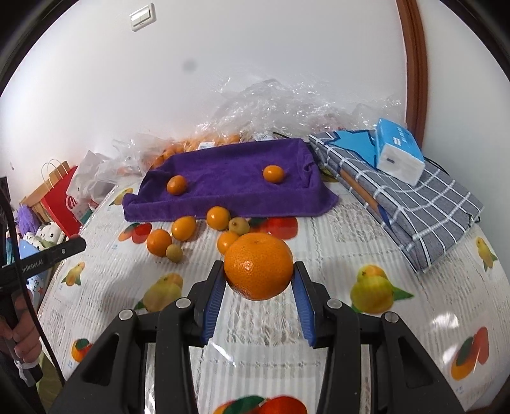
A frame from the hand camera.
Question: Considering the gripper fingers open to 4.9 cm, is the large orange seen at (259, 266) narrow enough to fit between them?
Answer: Yes

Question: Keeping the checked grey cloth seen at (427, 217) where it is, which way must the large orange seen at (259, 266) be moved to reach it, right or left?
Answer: right

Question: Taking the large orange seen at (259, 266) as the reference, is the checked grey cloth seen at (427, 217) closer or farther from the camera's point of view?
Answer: farther

